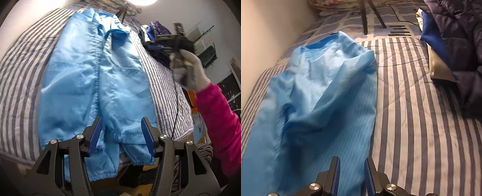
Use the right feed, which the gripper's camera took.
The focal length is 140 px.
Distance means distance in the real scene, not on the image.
Pixel (x=291, y=68) and pixel (x=264, y=152) sit about 29.4 centimetres from each other.
The depth at pixel (x=264, y=152) is 25.6 centimetres.
Looking through the camera, pixel (x=335, y=169) is about 9.6 centimetres away.
By my estimate, pixel (x=291, y=68) is 43.6 centimetres from the camera.
The distance separating pixel (x=335, y=169) and pixel (x=412, y=117) is roughly 20.9 centimetres.
Pixel (x=376, y=31) is at a depth of 56.1 centimetres.
